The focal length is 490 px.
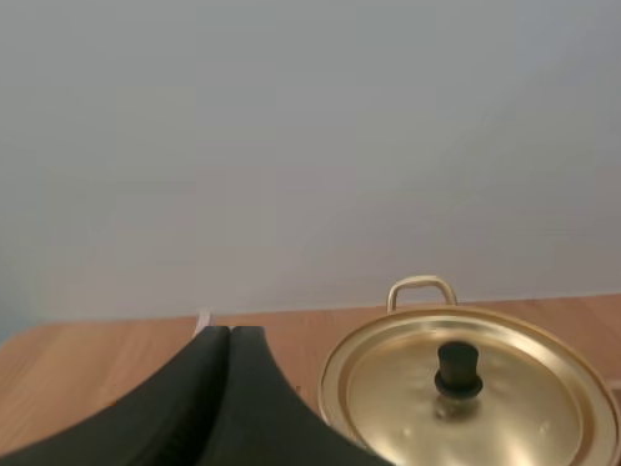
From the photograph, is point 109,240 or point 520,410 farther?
point 109,240

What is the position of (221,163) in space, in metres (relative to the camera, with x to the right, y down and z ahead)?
(-0.082, -0.065, 0.445)

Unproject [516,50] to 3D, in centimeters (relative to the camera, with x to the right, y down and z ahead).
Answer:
(16.5, -14.7, 39.5)

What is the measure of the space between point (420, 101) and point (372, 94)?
41 millimetres

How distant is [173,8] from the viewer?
38.2cm

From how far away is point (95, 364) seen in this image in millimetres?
458

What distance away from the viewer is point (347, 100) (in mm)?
416

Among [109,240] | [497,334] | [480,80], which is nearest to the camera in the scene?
[497,334]

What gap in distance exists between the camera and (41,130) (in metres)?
0.432

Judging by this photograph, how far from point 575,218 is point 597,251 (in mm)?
46

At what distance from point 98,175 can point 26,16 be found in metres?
0.145

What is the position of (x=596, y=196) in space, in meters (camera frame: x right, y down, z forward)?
(0.261, -0.033, 0.455)

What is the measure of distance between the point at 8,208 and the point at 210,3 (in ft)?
0.944

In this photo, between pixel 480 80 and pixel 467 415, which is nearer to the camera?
pixel 467 415

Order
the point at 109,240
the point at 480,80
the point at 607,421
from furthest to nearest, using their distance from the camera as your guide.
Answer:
the point at 109,240 → the point at 480,80 → the point at 607,421

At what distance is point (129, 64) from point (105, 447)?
40.5 centimetres

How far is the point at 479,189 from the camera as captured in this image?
45.3 cm

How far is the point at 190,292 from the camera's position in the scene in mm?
512

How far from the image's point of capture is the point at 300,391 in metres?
0.408

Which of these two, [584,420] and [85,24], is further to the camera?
[85,24]

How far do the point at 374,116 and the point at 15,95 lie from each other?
320mm

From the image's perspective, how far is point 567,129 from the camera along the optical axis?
0.425 m

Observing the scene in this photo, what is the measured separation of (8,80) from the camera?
410mm
